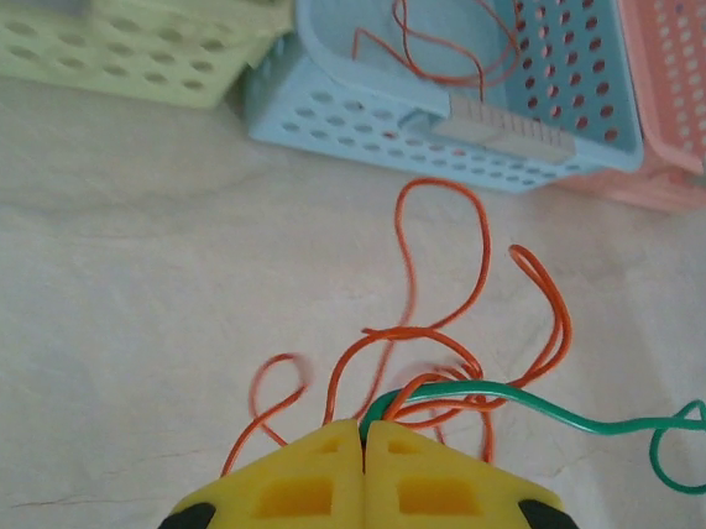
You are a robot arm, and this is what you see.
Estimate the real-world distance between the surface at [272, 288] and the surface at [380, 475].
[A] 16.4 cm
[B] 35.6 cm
[A] 16.4 cm
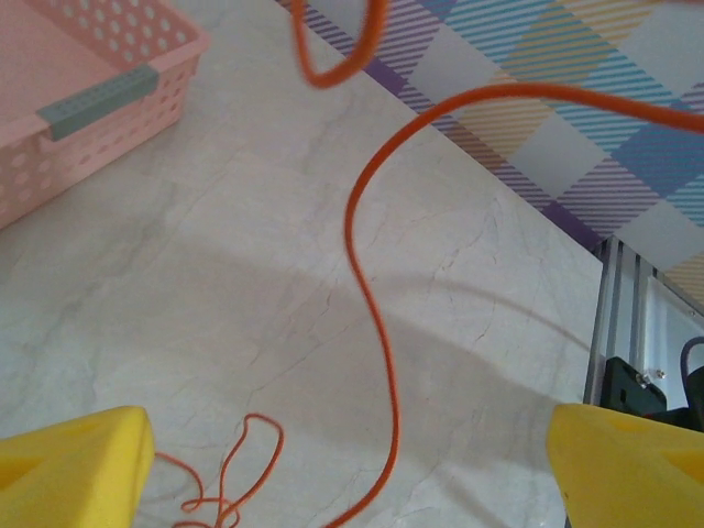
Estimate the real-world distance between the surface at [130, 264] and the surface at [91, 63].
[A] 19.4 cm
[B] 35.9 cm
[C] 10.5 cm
[A] 19.4 cm
